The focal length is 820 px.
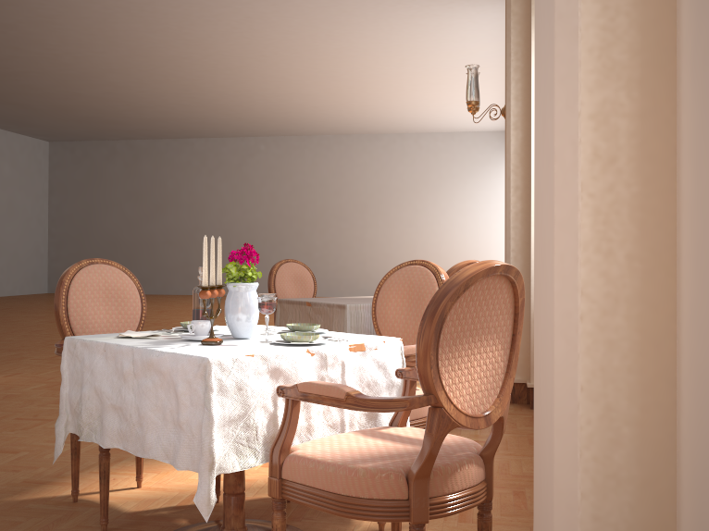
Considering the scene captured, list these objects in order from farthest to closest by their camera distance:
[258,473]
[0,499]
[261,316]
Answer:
[261,316]
[258,473]
[0,499]

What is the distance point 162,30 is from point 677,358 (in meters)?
10.8

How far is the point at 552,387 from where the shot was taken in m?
1.12

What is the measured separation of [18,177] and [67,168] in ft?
4.95

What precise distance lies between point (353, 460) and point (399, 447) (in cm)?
19

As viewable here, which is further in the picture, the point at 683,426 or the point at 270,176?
the point at 270,176

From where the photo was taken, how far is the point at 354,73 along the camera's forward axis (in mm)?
13499

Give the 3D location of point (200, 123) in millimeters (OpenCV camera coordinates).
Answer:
(-3499, -3227, 18507)

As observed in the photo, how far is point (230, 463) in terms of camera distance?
214 cm

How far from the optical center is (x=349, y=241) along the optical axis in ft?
66.1

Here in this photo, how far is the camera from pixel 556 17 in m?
1.10

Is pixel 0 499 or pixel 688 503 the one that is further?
pixel 0 499

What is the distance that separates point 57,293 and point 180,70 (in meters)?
10.8

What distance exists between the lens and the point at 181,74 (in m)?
13.6

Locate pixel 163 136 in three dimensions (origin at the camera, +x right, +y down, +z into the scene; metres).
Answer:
(-4.81, -3.25, 20.49)

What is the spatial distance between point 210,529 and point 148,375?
0.67m

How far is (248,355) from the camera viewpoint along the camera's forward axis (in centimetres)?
219

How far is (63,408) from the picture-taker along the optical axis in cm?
261

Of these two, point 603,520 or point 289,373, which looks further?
point 289,373

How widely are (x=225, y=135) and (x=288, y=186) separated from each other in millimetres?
2014

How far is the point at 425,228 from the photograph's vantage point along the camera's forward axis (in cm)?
1984

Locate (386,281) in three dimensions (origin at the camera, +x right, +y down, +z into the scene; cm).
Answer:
(13, 7, 338)

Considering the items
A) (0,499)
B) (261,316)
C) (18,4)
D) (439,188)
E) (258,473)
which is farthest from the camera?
(439,188)
